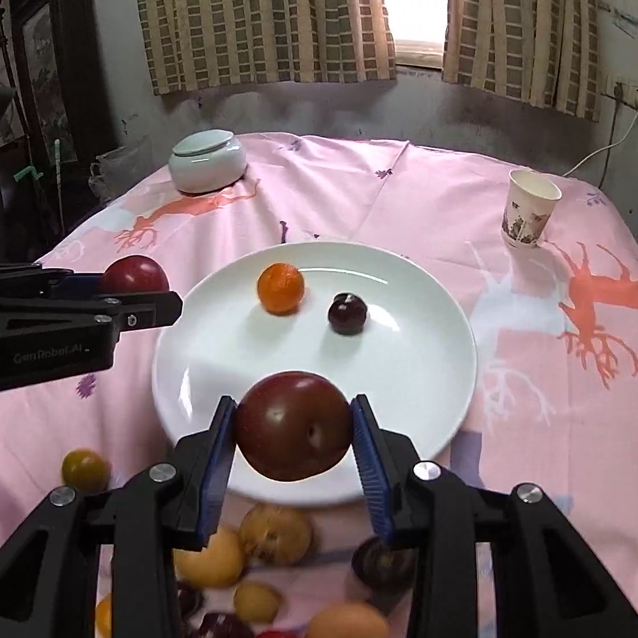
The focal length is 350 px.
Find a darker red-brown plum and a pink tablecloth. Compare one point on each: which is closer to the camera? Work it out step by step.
Darker red-brown plum: pixel (294, 426), depth ≈ 10.8 cm
Pink tablecloth: pixel (558, 400), depth ≈ 22.4 cm
Comparison: 10.8 < 22.4
Answer: darker red-brown plum
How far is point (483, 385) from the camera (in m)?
0.253
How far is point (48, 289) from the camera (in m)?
0.155
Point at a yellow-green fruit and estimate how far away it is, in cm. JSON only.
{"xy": [85, 468], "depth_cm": 20.7}
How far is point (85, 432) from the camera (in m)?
0.261
